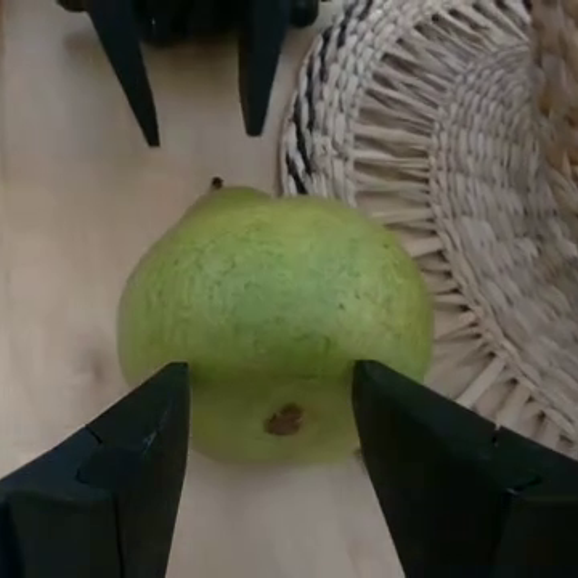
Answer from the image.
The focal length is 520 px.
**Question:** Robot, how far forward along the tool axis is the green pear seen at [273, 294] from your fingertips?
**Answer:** 0.7 cm

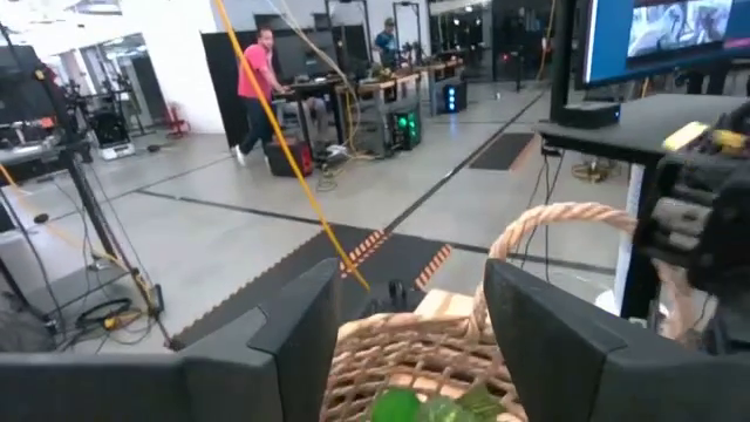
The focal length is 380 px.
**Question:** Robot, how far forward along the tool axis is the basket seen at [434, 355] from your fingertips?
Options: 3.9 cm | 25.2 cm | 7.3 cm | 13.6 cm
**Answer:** 13.6 cm

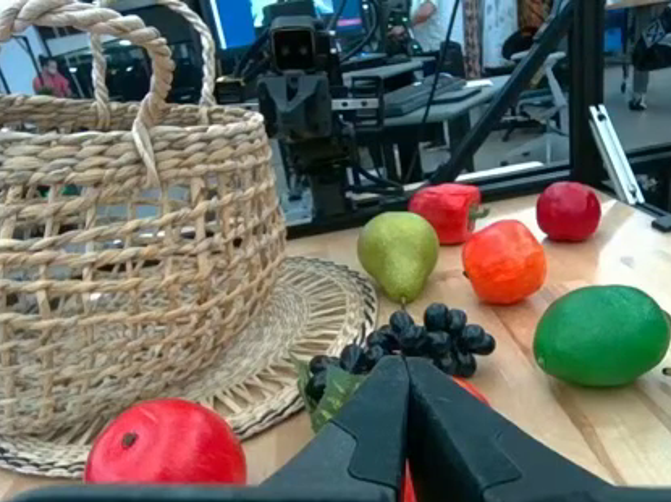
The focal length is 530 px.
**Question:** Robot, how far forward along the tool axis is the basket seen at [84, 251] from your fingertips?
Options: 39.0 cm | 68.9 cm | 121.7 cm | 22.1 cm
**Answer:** 22.1 cm

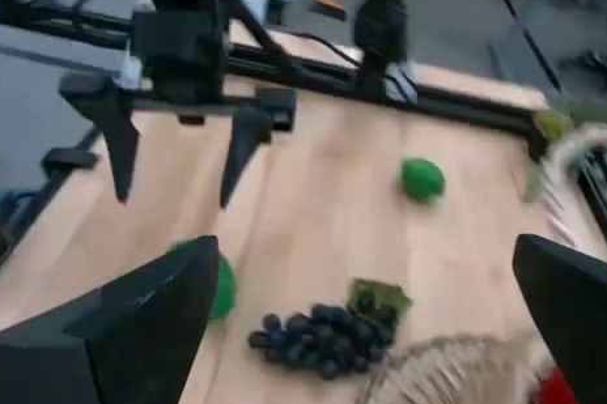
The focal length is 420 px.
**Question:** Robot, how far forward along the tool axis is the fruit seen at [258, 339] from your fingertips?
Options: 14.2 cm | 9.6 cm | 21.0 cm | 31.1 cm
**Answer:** 21.0 cm

